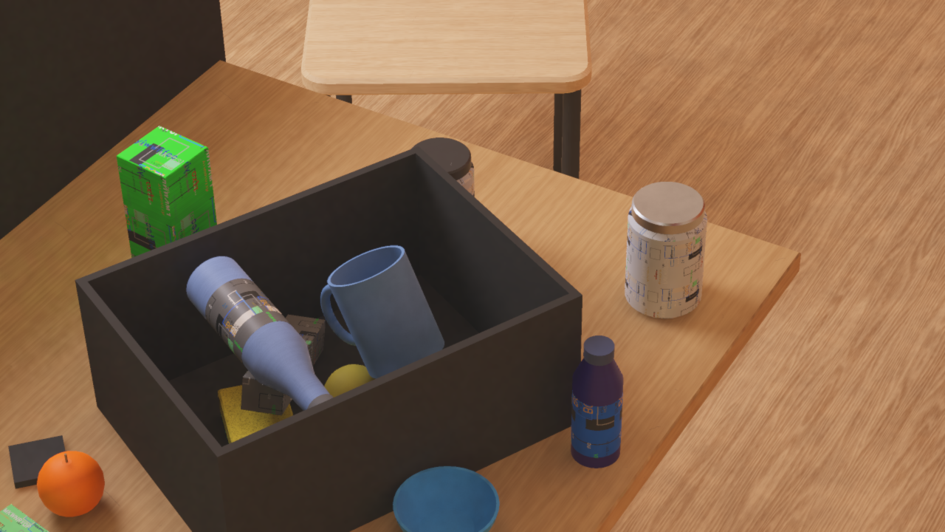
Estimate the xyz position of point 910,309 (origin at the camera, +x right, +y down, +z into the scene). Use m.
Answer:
(0.716, 0.071, 3.347)

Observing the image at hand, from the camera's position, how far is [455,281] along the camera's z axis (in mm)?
2209

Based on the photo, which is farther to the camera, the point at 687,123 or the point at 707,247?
the point at 687,123

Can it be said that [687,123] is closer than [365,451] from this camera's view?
No

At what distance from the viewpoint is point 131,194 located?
2134 millimetres

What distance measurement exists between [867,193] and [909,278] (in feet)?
0.787

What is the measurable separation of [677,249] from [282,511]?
1.721 ft

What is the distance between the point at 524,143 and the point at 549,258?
4.696 ft

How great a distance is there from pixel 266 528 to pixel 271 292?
1.099ft

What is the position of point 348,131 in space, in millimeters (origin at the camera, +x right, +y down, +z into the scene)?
(-151, -165, 2504)

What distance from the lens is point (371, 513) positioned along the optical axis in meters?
1.987

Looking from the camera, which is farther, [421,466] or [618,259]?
[618,259]

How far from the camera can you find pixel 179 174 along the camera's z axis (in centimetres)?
209.8

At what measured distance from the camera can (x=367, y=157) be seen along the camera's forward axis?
8.078 ft

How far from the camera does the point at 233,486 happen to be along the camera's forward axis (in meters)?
1.855

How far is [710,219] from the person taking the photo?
3.541 m

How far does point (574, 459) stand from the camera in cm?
205.5
